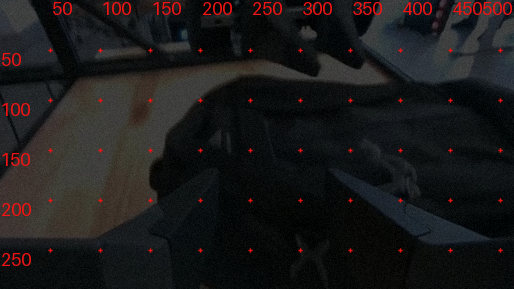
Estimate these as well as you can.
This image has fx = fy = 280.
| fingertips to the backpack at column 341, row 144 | 0.257 m |
